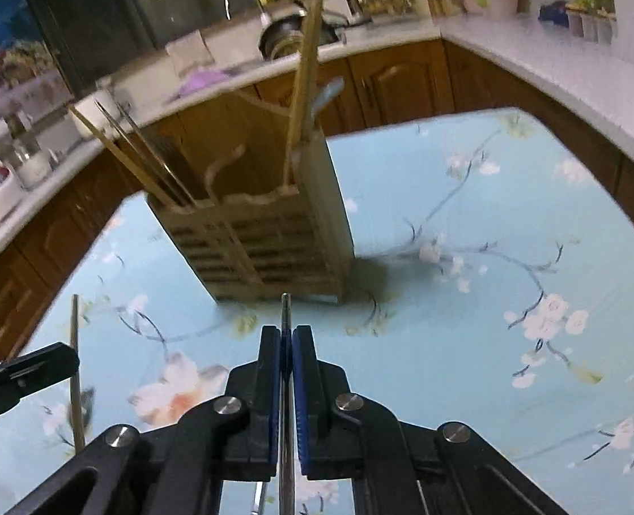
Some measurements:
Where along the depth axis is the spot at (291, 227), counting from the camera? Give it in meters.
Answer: around 0.248 m
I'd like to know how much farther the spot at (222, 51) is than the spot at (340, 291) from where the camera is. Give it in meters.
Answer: around 1.352 m
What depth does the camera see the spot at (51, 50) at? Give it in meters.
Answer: around 1.505 m
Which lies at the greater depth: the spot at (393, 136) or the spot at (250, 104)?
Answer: the spot at (393, 136)
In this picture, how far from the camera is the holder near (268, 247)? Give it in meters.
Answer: around 0.266 m
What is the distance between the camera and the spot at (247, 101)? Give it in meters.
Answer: around 0.249 m
